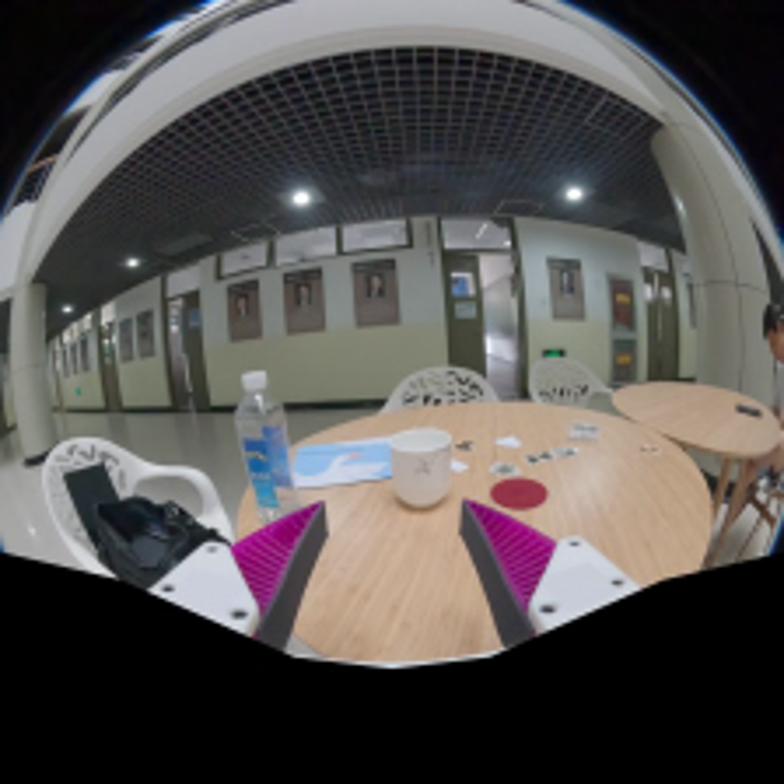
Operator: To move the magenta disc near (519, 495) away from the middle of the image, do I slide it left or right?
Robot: right
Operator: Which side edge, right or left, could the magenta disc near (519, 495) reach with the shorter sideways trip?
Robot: right
